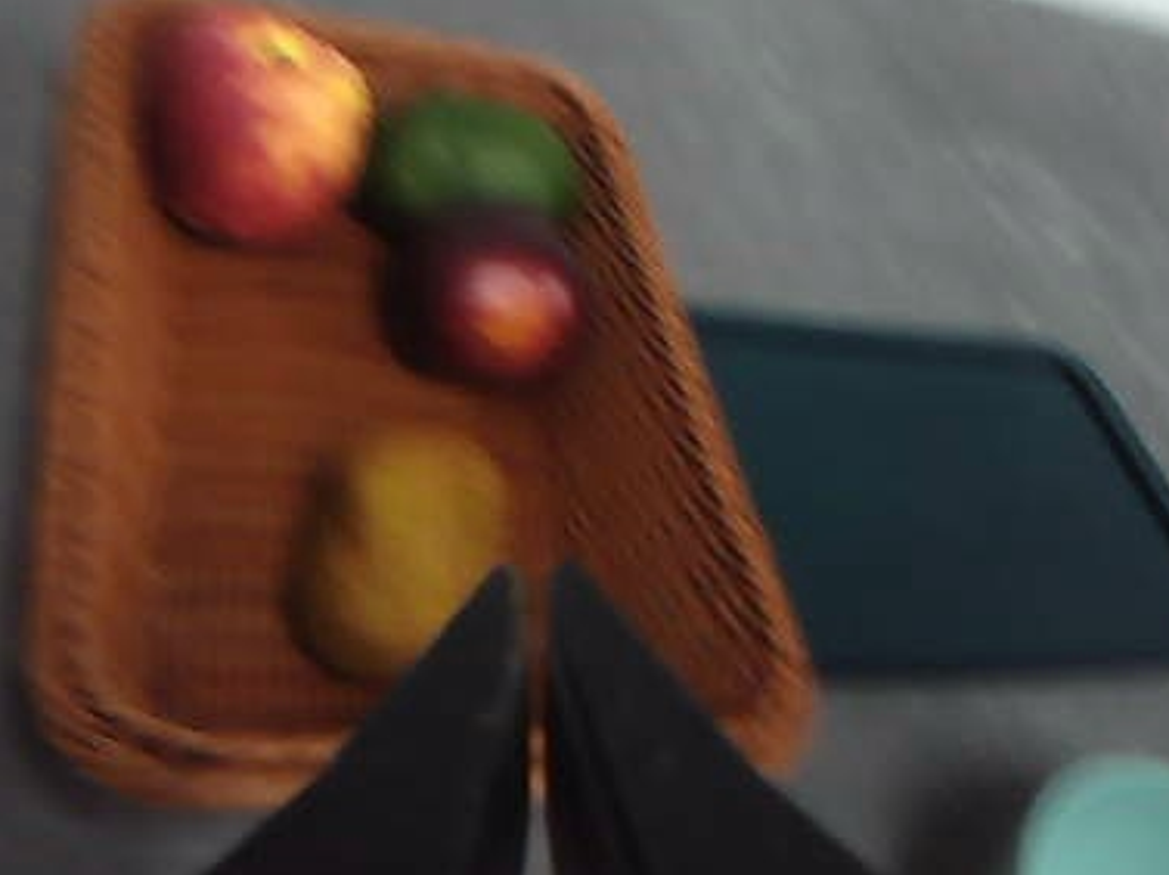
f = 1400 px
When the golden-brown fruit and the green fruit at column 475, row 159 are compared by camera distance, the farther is the green fruit.
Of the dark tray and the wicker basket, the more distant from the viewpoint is the dark tray.
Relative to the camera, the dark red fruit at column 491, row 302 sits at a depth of 43.7 centimeters.
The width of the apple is 7.1 centimeters.
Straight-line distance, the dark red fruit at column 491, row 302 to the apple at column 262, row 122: 9.1 centimeters.
